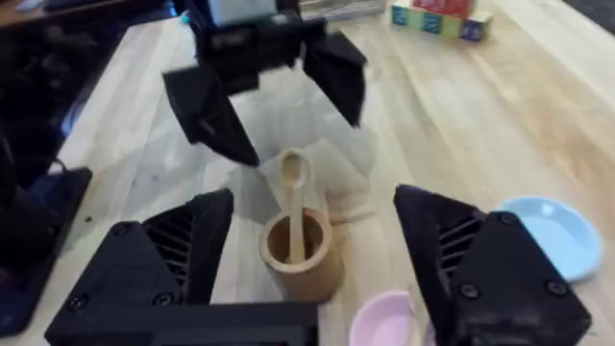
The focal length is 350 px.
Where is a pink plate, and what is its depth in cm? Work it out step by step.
Pixel: (385, 322)
Edges: (355, 318), (412, 318)
Apparent size = 412 - 355 = 57 px
Physical size: about 4.4 cm
Distance from the camera = focal length * physical size / apparent size = 350 * 4.4 / 57 = 27.0 cm
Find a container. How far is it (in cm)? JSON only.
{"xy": [309, 278], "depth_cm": 26.1}
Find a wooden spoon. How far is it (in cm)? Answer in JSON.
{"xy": [295, 198], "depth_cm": 28.2}
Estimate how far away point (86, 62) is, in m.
2.407
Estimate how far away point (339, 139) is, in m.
0.417
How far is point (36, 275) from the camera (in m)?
0.349
